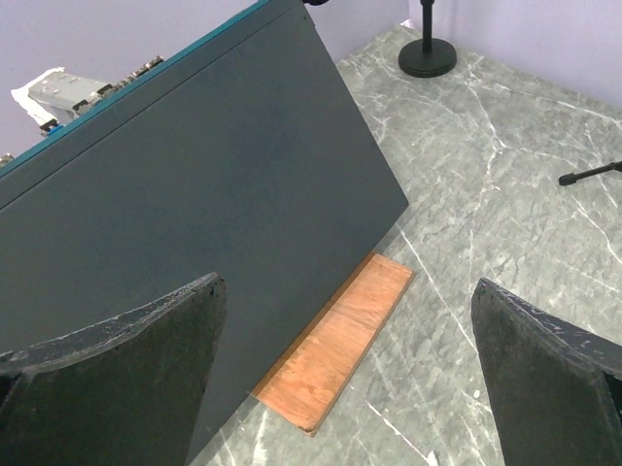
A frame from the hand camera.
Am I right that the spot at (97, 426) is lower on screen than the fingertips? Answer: Yes.
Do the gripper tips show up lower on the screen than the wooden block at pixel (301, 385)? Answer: No.
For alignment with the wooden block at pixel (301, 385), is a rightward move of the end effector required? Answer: No.
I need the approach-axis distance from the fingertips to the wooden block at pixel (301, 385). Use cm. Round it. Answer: 8 cm.
